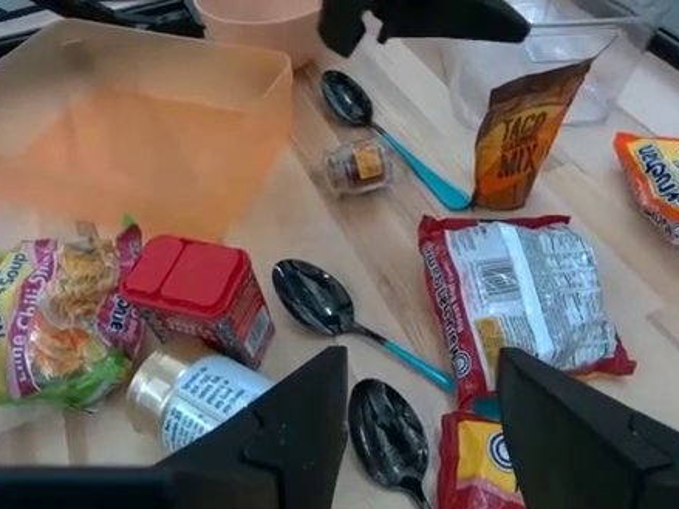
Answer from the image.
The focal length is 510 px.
My fingers need to get to the jar. Left or right, up or down, forward or back, by how much each? No need to be exact. -> 10 cm left, 9 cm down, 13 cm forward
where's the brown taco mix packet from the tool tip, lateral vertical and depth
No need to be exact. -> 9 cm right, 3 cm up, 27 cm forward
Depth reading at the red-lidded tin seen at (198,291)? No need to be exact. -> approximately 27 cm
Relative to the gripper, is the red-lidded tin on the left? -> yep
